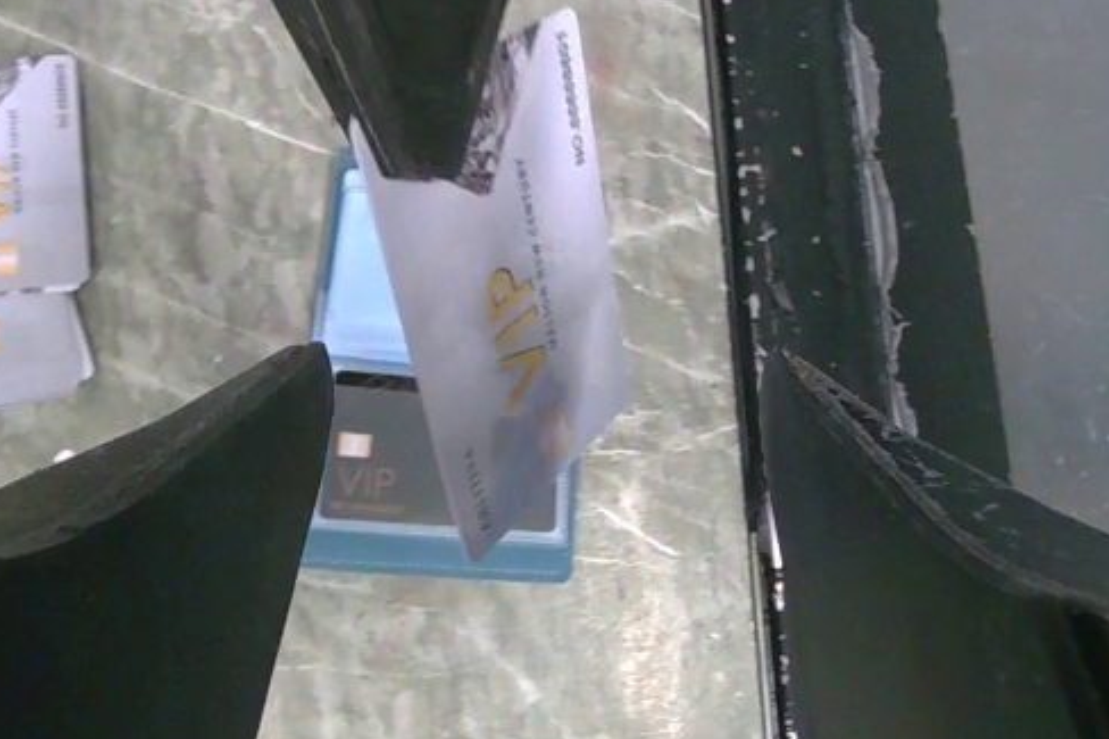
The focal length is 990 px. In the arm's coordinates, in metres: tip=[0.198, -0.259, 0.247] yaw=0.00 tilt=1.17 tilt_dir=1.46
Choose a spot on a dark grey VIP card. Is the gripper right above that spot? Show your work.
Dark grey VIP card: at (382, 467)
Spot straight below the gripper: (516, 392)
Error right in the image ≈ -0.013 m
Error up in the image ≈ -0.002 m
Image right, in the arm's axes = (cos(yaw), sin(yaw)) = (cos(0.00), sin(0.00)) = (1.000, 0.000)
Image up, in the arm's axes = (-sin(yaw), cos(yaw)) = (0.000, 1.000)
Move = error right · image right + error up · image up = -0.013 · (1.000, 0.000) + (-0.002) · (0.000, 1.000) = (-0.013, -0.002) m
Target = tip + move = (0.198, -0.259) + (-0.013, -0.002) = (0.185, -0.261) m
Distance to move = √((-0.013)² + (-0.002)²) = 0.013 m
Lined up (within 0.02 m)? 0.013 < 0.02, so yes
